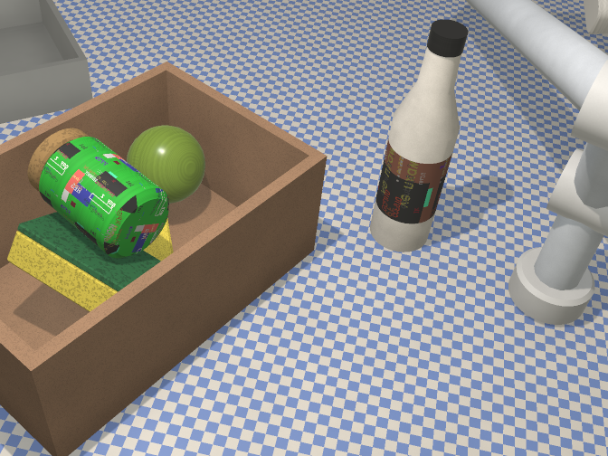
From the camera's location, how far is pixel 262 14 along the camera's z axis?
1034mm

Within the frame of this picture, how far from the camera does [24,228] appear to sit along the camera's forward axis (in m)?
0.571

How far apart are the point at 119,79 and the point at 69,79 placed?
0.279 ft

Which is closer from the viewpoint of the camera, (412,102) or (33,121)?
(412,102)

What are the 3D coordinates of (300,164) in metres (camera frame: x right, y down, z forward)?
(-0.003, -0.054, 0.627)

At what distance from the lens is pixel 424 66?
60.8cm

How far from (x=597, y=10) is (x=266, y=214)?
1.747 ft

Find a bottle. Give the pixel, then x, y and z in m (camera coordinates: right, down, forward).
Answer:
(420,145), at (0.101, -0.072, 0.636)

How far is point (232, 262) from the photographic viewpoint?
60.2 centimetres

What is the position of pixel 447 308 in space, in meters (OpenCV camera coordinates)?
(0.134, 0.075, 0.685)

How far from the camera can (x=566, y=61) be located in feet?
1.843

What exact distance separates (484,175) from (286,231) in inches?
11.34

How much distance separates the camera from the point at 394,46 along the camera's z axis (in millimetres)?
1005

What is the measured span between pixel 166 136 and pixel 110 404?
248 millimetres

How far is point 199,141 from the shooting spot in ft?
2.409

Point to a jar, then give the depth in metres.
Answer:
[99, 192], 0.561 metres

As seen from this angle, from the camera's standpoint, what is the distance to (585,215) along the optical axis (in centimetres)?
59.6

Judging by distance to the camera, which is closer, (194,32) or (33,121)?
(33,121)

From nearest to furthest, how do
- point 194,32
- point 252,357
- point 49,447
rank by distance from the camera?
point 49,447, point 252,357, point 194,32

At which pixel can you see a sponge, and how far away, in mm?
(73, 261), 564 mm
